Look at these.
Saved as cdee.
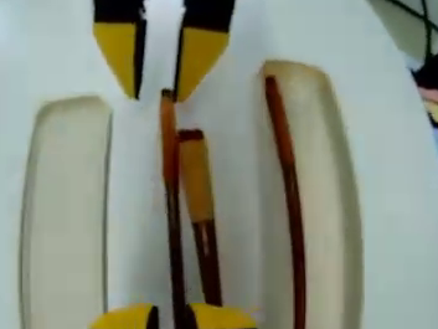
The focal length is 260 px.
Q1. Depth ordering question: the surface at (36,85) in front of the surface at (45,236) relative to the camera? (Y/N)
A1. N

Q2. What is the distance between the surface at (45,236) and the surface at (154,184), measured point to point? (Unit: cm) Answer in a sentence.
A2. The surface at (45,236) and the surface at (154,184) sit about 7.4 cm from each other.

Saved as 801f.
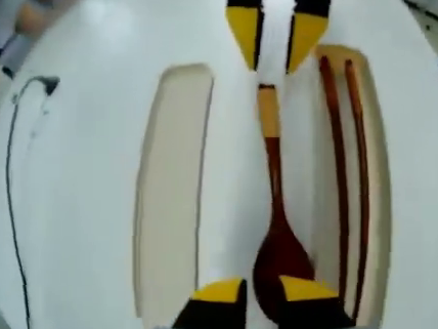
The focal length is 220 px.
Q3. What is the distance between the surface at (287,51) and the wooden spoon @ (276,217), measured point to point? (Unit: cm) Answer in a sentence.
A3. Taking depth into account, the surface at (287,51) and the wooden spoon @ (276,217) are 11.3 cm apart.

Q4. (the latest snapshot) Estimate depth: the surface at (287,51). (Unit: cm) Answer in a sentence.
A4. Relative to the camera, the surface at (287,51) sits at a depth of 12.4 cm.

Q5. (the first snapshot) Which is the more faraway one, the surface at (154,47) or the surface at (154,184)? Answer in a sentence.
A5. Comparing the surface at (154,47) with the surface at (154,184), the object at greater depth is the surface at (154,47).

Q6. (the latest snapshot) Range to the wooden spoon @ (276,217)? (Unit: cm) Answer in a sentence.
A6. The wooden spoon @ (276,217) sits 13.7 cm from the camera.

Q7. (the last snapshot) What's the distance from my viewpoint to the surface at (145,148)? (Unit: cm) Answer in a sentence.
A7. From the lens, the surface at (145,148) is about 18.6 cm away.

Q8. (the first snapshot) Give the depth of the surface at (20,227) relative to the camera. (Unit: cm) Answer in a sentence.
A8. The surface at (20,227) lies at roughly 12.1 cm from the camera.

